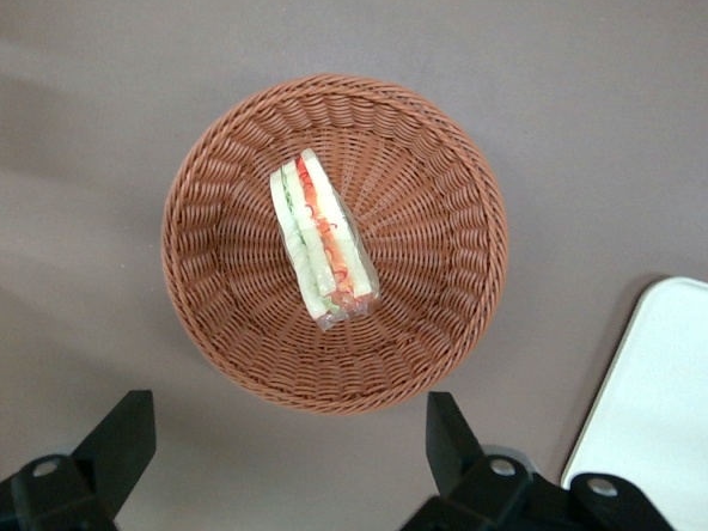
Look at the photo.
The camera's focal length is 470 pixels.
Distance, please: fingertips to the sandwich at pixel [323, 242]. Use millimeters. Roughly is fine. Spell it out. one hundred eighty-three millimetres
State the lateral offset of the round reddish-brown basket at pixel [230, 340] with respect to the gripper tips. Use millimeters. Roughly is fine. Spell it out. left seventy-seven millimetres
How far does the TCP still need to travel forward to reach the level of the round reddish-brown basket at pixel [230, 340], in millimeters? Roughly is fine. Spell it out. two hundred fifty-four millimetres
